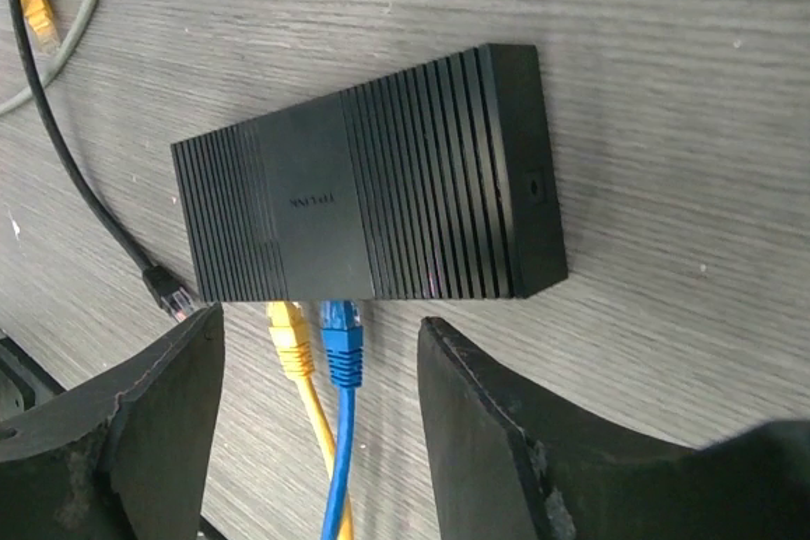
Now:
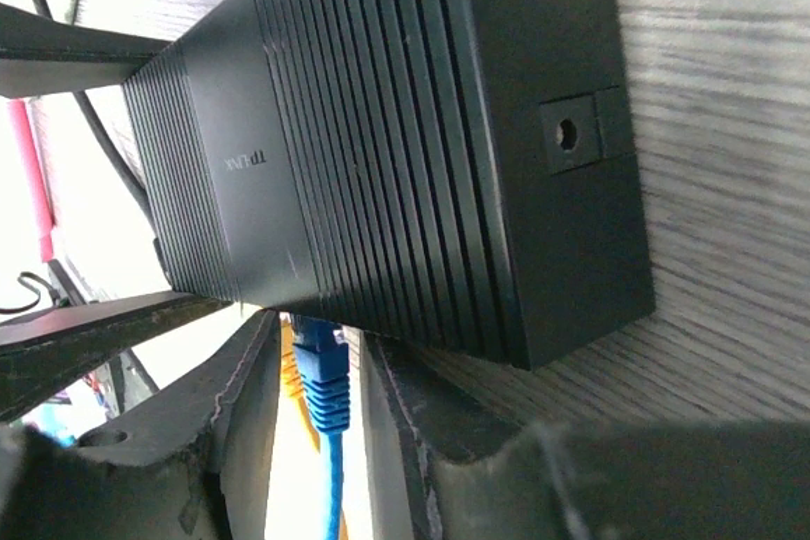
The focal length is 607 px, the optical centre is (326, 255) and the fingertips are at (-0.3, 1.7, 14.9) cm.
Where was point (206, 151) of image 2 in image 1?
[269, 195]
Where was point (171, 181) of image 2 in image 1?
[221, 217]
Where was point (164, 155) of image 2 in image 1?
[217, 199]
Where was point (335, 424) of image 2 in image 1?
[354, 382]
